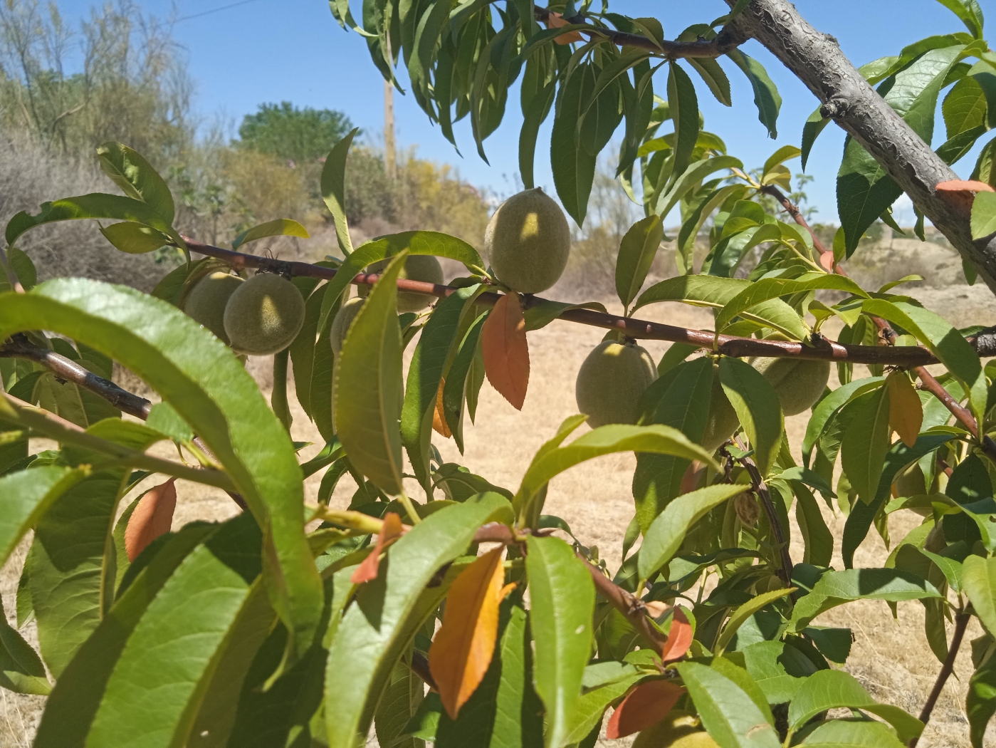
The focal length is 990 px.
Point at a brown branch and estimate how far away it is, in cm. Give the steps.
Position in the image: (614, 320)
Endpoints: (184, 237), (930, 362)
Span in pixels = √((930 − 184)² + (362 − 237)²) = 756 px
Real span ≈ 37.4 cm
Distance from the camera = focal length × real span / span in pixels = 990 × 37.4 / 756 = 49.0 cm
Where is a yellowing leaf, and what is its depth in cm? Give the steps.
Position in the image: (467, 630)
Endpoints: (447, 712), (491, 551)
Span in pixels = √((491 − 447)² + (712 − 551)²) = 167 px
Real span ≈ 5.4 cm
Distance from the camera = focal length × real span / span in pixels = 990 × 5.4 / 167 = 32.0 cm
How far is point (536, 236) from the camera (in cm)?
50.4
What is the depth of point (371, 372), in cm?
31.2
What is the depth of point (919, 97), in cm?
48.6
